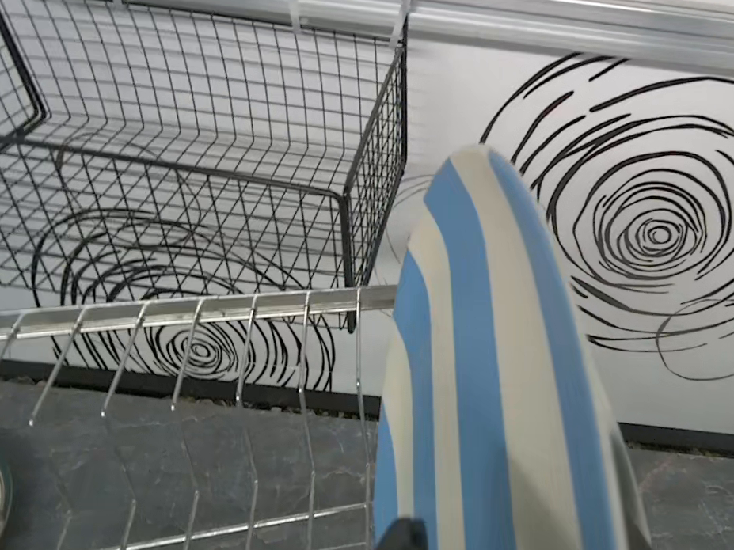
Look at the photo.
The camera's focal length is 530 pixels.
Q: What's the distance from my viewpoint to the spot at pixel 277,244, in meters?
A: 0.544 m
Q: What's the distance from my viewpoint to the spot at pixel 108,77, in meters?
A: 0.425 m
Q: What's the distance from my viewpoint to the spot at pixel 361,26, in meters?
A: 0.340 m
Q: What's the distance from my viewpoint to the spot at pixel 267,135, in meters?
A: 0.436 m
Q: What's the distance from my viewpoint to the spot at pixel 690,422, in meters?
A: 0.553 m
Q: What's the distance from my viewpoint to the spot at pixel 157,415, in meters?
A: 0.636 m
